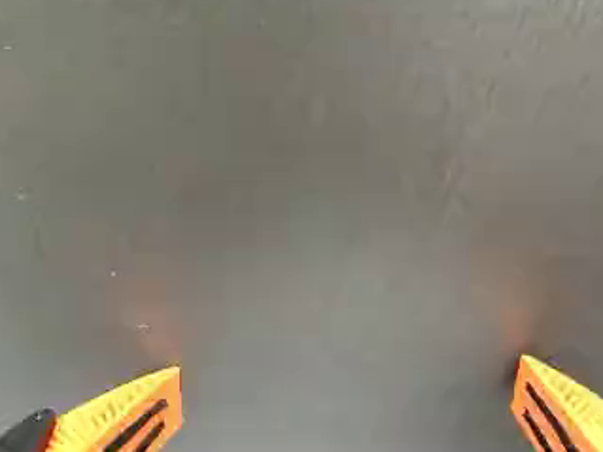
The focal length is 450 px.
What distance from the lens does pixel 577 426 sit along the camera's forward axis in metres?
0.125

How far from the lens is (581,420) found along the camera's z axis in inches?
4.96

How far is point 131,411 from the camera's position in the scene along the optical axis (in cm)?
14.5

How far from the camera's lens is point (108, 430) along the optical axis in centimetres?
13.6

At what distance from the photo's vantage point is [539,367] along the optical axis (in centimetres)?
15.4

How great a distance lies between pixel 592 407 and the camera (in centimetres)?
13.1
